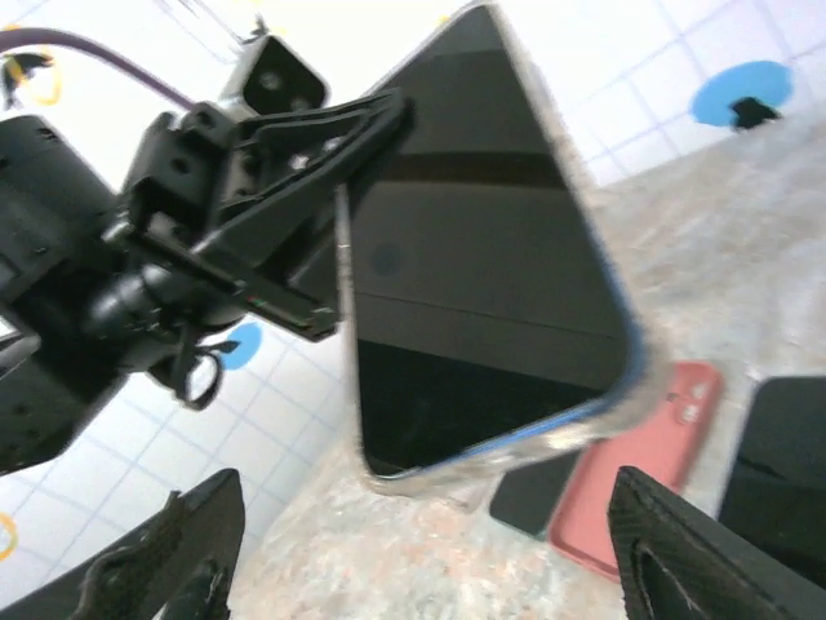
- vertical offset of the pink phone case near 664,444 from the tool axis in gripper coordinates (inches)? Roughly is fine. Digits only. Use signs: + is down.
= 6
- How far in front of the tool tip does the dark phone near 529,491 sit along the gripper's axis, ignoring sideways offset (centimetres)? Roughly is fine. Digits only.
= 21
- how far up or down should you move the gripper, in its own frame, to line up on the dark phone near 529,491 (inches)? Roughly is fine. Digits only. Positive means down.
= 8
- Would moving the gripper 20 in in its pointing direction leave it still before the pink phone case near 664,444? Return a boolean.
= False
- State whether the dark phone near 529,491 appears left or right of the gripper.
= right
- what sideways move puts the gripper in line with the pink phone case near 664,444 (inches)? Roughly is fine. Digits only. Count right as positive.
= 6
